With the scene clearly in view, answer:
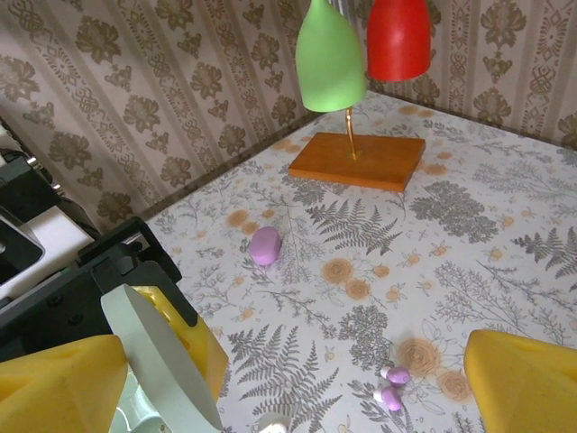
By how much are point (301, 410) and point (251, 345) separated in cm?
10.0

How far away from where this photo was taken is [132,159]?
689 millimetres

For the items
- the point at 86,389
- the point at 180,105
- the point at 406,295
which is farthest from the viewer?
the point at 180,105

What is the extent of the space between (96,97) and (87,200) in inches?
7.77

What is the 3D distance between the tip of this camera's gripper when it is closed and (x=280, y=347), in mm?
339

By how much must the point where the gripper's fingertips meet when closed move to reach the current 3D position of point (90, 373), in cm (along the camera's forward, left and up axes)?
(-1.4, 4.7, 0.0)

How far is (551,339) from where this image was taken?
13.35 inches

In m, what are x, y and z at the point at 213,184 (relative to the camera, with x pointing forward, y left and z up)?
(0.708, 0.156, 0.064)

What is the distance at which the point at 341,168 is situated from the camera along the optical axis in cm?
60.2

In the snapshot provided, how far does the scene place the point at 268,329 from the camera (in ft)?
1.423

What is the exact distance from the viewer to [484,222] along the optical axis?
461mm

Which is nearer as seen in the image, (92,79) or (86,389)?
(86,389)

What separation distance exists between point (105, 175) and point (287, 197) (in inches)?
14.20

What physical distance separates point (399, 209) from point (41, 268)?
452 mm

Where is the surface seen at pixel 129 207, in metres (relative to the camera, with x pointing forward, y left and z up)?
(0.730, 0.337, 0.017)

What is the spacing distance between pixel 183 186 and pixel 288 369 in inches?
20.01

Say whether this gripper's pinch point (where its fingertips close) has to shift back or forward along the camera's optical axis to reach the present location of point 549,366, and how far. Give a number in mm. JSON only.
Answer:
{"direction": "back", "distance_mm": 24}

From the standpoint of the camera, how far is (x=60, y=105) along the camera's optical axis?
0.586 meters

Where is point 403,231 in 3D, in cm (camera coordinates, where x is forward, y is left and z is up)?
(48.7, -15.5, -2.1)

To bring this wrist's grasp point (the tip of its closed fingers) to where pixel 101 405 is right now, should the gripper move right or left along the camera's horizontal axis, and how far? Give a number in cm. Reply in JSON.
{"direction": "left", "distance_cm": 4.7}

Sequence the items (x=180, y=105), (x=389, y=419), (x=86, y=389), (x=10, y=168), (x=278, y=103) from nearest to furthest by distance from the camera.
1. (x=86, y=389)
2. (x=10, y=168)
3. (x=389, y=419)
4. (x=180, y=105)
5. (x=278, y=103)

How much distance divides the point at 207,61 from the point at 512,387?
2.382 feet

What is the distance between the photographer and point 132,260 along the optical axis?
0.159 meters

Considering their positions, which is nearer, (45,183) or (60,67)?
(45,183)

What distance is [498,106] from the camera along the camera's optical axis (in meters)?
0.591

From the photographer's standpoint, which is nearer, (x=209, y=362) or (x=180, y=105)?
(x=209, y=362)

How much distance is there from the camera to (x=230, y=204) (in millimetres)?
643
